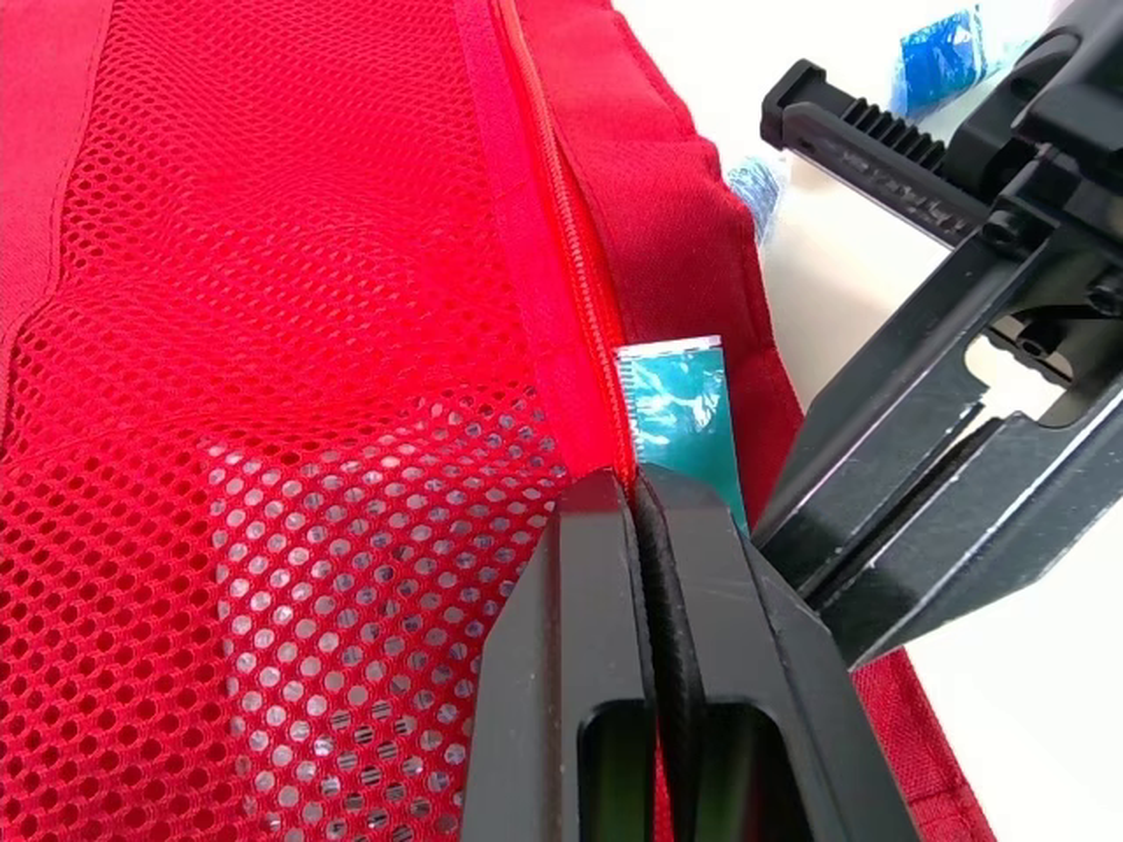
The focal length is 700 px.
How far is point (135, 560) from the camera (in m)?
0.112
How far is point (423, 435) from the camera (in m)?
0.118
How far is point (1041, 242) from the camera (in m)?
0.091
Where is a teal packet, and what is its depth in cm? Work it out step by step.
Pixel: (676, 413)
Edges: (634, 444), (731, 432)
Apparent size = √((731 − 634)² + (444 − 432)²) = 98 px
Actual size ≈ 1.6 cm
Depth = focal length × actual size / apparent size = 700 × 1.6 / 98 = 11.4 cm
